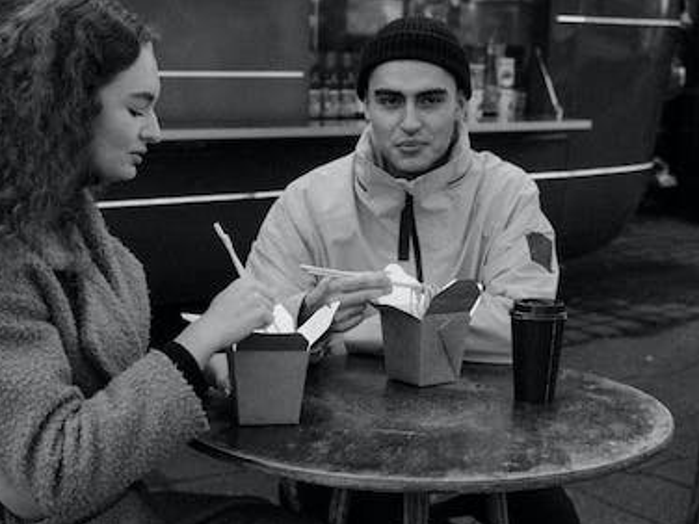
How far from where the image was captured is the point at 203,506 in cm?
249

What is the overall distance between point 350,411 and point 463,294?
30cm

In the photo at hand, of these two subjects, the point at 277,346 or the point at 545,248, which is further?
the point at 545,248

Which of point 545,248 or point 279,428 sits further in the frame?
point 545,248

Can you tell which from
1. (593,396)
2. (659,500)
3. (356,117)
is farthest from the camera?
(356,117)

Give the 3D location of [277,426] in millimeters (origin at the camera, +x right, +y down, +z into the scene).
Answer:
(-120, 278, 2342)

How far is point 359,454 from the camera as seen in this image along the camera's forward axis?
2187 millimetres

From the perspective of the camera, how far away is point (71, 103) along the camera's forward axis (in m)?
2.11

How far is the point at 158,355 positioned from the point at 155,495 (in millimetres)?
513

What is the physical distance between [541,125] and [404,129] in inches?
139

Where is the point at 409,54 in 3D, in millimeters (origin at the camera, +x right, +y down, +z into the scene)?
(125, -421, 2856)

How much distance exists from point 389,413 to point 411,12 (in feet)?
13.7

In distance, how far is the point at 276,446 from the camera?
2236 millimetres

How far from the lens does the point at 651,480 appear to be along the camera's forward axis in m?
4.67

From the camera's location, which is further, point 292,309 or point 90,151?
point 292,309

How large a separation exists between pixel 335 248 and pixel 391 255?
0.12m

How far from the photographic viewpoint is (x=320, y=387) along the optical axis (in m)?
2.59

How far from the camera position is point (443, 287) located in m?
2.72

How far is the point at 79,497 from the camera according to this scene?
6.47ft

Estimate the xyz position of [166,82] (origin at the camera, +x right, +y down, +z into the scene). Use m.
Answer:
(-0.68, -0.67, 5.29)

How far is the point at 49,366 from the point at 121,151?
399 mm

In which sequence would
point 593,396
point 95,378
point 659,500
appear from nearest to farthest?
point 95,378
point 593,396
point 659,500

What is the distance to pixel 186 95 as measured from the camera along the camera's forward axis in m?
5.36
